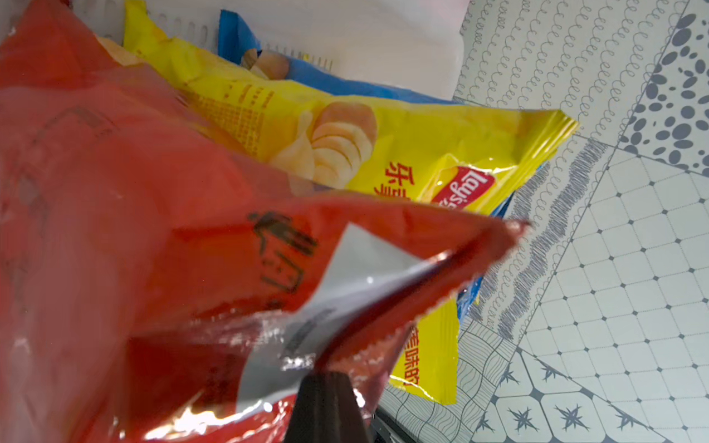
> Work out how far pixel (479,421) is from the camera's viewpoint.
79.3 cm
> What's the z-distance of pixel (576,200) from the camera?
62.4 cm
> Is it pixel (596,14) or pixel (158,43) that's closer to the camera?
pixel (158,43)
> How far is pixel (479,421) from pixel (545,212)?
41.0 cm
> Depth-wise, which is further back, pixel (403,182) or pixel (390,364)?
pixel (403,182)
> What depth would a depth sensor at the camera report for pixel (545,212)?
65.1 cm
